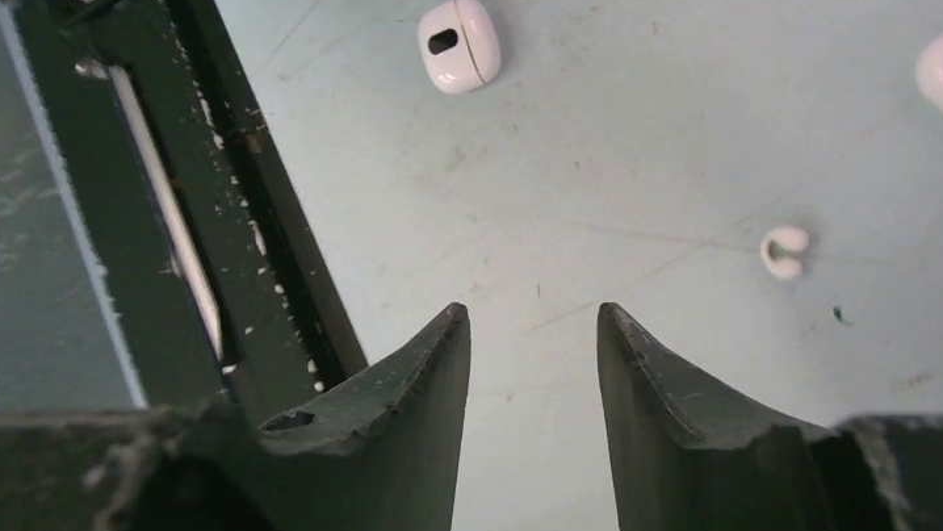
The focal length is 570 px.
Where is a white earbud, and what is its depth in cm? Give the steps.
Location: (786, 238)
Edge pixels: (777, 277), (789, 226)
Size in the image = √((789 - 777)² + (277 - 226)²) = 52 px
True size ≈ 2.7 cm
Distance from the camera = focal length × true size / size in the image = 570 × 2.7 / 52 = 29.6 cm
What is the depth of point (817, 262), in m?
0.295
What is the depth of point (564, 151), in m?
0.328
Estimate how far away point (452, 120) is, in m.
0.344
